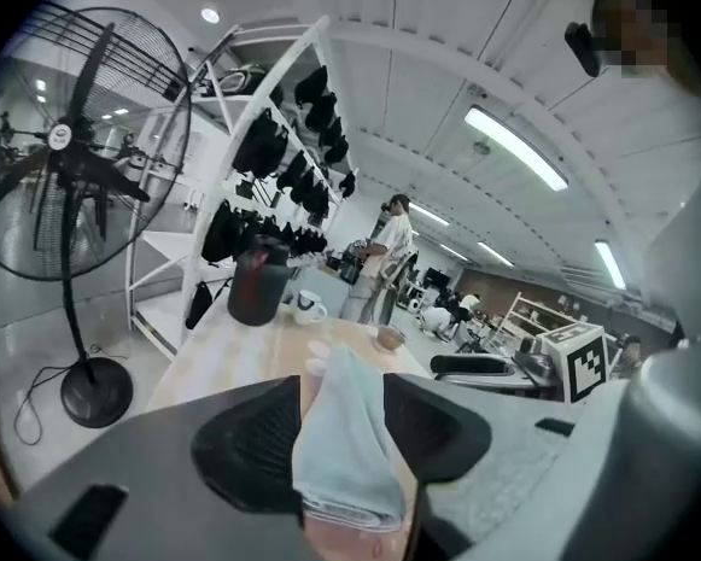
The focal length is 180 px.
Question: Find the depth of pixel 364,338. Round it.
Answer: around 25 inches

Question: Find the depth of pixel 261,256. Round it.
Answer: around 13 inches

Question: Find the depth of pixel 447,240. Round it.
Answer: around 203 inches

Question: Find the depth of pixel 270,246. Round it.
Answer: around 15 inches

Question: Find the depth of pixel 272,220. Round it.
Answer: around 39 inches

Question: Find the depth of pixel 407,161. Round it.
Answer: around 111 inches

